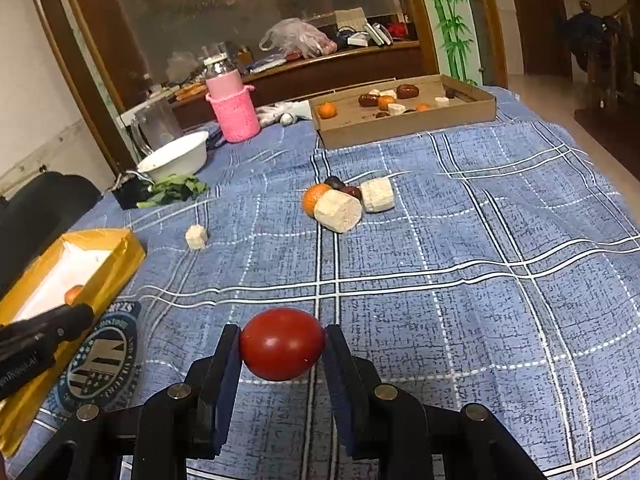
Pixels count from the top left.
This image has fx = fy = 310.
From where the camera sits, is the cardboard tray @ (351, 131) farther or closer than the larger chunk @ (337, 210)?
farther
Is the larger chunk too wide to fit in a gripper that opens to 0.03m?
Yes.
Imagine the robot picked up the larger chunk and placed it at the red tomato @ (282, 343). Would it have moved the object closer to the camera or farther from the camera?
closer
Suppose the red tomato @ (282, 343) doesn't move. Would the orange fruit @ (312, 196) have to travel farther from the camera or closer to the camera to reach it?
closer
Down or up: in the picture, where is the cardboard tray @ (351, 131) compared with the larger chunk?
up
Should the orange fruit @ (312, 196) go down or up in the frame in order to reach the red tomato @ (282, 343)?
down
